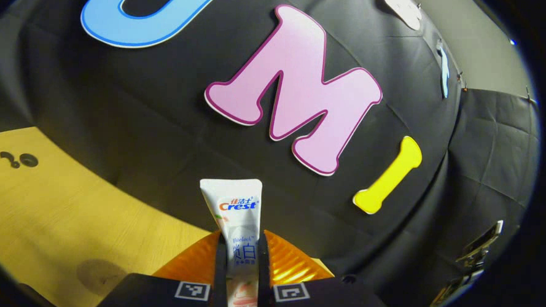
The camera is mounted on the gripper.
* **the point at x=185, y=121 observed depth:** 33.7cm
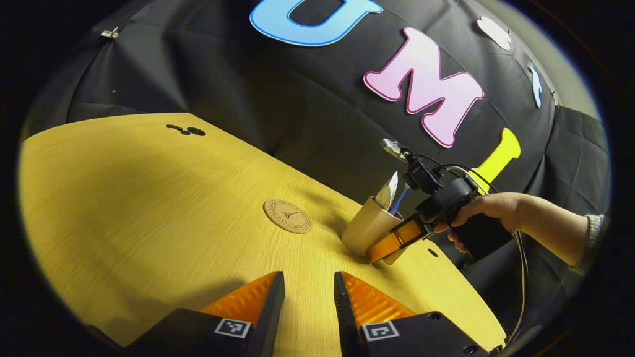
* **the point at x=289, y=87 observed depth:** 47.4cm
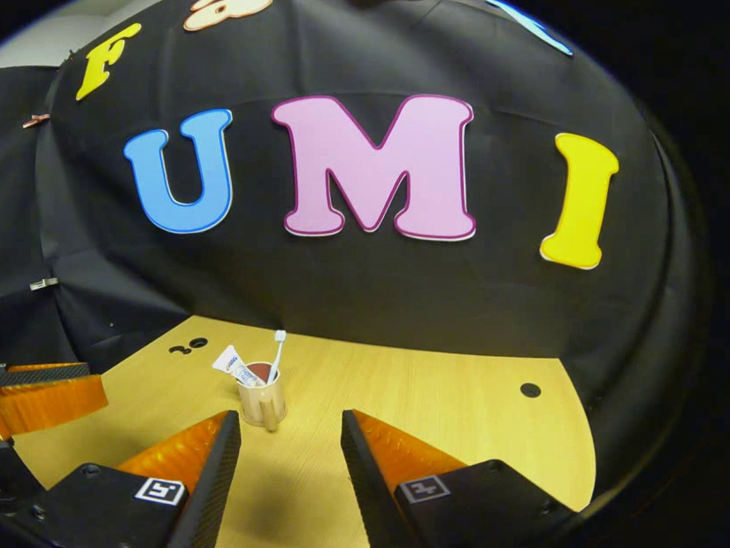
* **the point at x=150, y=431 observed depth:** 32.3cm
